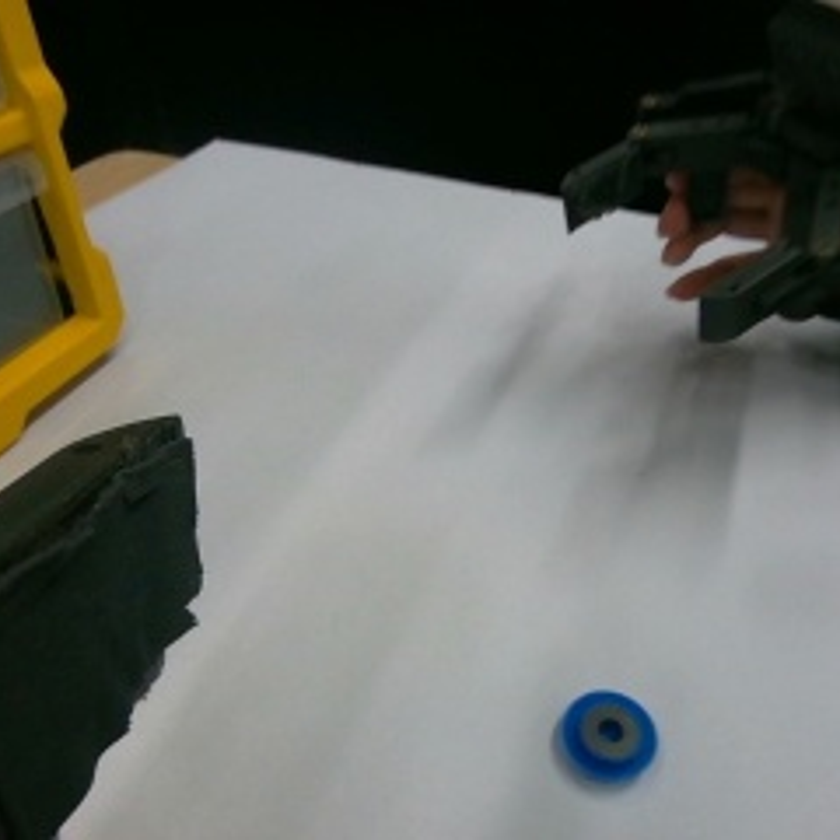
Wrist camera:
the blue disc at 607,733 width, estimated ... 28 millimetres
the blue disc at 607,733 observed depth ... 233 millimetres
